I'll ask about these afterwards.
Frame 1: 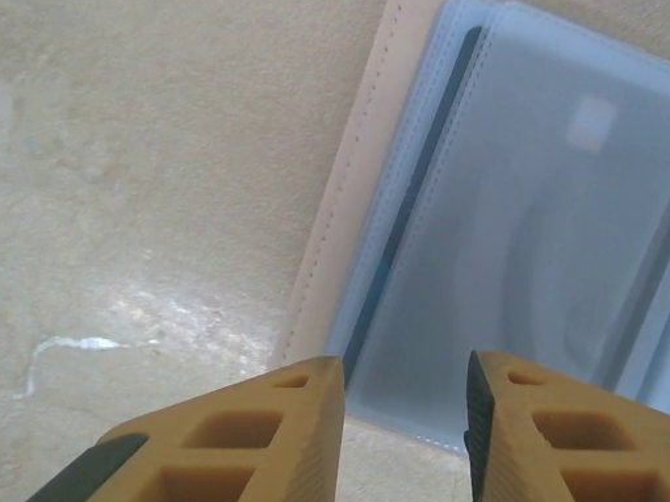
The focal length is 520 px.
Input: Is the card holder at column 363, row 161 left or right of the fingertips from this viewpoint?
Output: left
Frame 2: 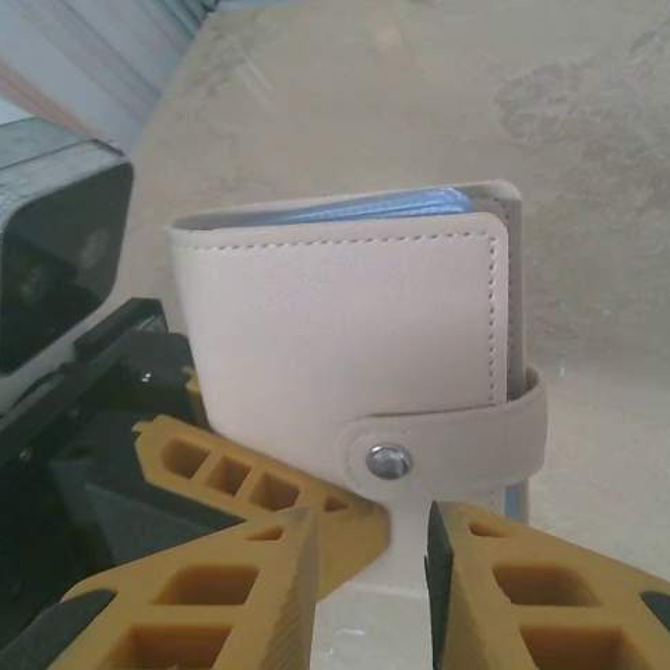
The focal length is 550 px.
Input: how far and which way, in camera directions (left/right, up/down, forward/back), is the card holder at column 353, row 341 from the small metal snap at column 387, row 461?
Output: left: 0.7 centimetres, then up: 2.7 centimetres, then back: 0.7 centimetres
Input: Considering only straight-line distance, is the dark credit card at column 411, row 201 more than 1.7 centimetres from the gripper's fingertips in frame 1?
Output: yes
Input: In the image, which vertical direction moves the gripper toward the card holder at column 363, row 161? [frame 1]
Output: up
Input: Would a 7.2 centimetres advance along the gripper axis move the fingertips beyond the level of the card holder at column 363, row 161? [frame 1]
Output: yes
